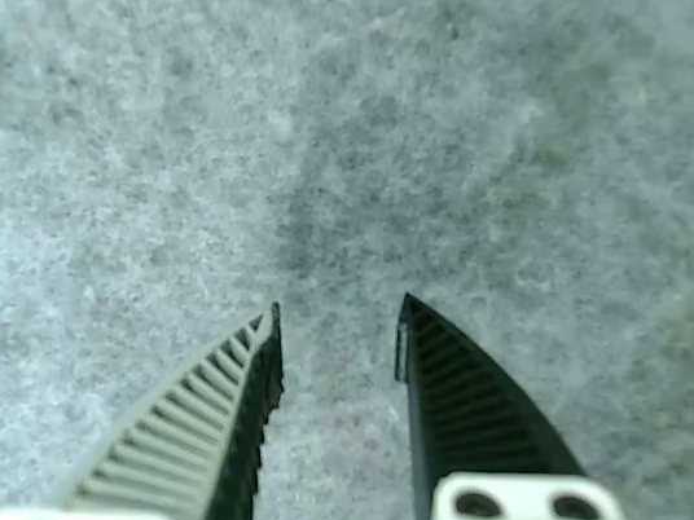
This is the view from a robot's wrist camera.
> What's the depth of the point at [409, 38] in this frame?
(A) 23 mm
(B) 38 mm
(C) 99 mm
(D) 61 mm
C
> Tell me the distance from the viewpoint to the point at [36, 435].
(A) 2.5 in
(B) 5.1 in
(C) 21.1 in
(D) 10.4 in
B
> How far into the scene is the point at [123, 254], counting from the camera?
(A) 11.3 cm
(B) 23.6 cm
A
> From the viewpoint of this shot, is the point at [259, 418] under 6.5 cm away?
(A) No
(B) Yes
A
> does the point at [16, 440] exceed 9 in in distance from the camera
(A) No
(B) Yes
A
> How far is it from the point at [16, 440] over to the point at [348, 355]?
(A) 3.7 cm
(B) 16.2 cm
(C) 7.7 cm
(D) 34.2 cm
C
